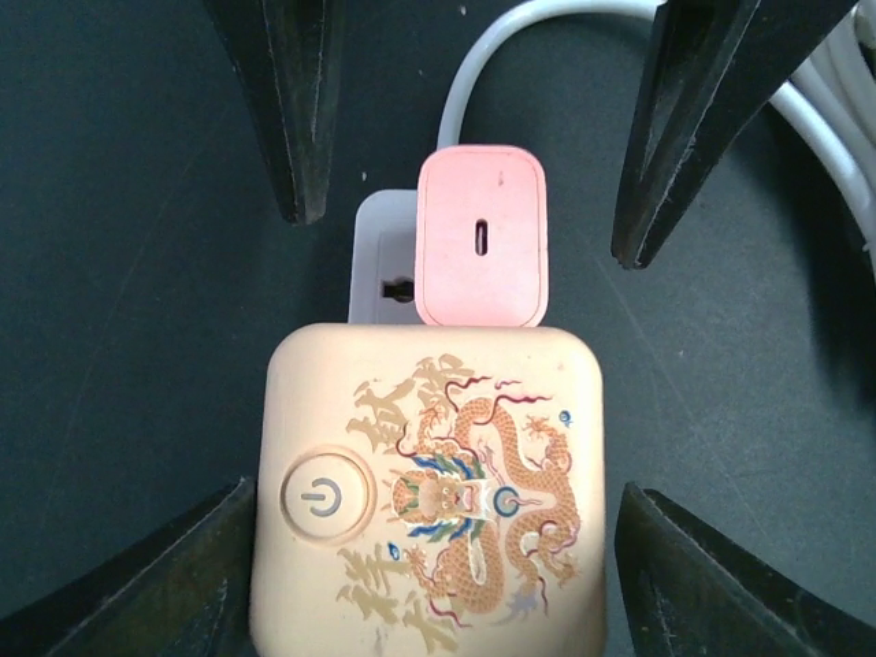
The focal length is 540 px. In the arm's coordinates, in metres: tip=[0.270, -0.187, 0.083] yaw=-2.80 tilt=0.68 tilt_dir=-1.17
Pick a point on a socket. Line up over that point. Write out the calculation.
Socket: pixel (385, 240)
Where the gripper would land: (439, 515)
Gap right in the picture: about -0.018 m
Gap up in the picture: about 0.071 m
Picture right, in the arm's axes = (cos(yaw), sin(yaw)) = (cos(-2.80), sin(-2.80)) = (-0.942, -0.335)
Picture up, in the arm's axes = (-sin(yaw), cos(yaw)) = (0.335, -0.942)
Move = gap right * picture right + gap up * picture up = -0.018 * (-0.942, -0.335) + 0.071 * (0.335, -0.942) = (0.041, -0.061) m
New position = tip + move = (0.270, -0.187) + (0.041, -0.061) = (0.311, -0.248) m
Distance to move = sqrt(0.041^2 + (-0.061)^2) = 0.073 m
Lined up before moving (within 0.02 m)? 0.073 >= 0.02, so no
